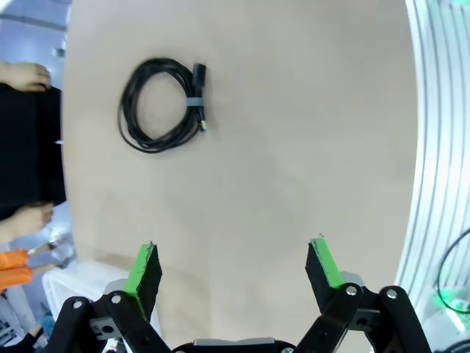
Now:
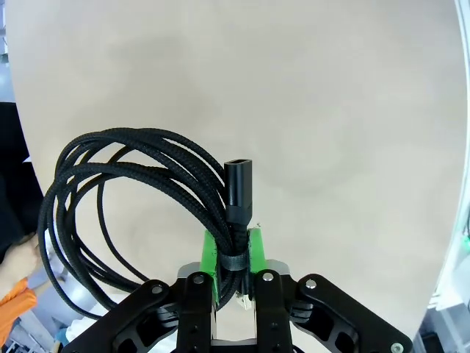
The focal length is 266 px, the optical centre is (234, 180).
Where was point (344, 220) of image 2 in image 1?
[286, 230]
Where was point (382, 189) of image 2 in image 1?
[322, 208]
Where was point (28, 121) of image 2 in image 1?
[67, 104]
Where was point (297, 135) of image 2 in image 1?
[253, 150]
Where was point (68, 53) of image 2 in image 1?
[108, 61]
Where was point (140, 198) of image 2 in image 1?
[134, 180]
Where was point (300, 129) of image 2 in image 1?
[256, 146]
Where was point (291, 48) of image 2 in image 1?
[258, 83]
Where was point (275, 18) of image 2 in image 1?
[250, 59]
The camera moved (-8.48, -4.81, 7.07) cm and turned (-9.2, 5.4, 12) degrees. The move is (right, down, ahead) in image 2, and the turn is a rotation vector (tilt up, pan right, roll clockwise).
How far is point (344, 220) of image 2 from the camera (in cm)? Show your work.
In image 1: (286, 230)
Lens distortion: too large to triangulate
Estimated depth ≈ 28.7 cm
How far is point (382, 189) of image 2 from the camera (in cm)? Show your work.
In image 1: (322, 208)
Lens distortion: too large to triangulate
Estimated depth ≈ 26.6 cm
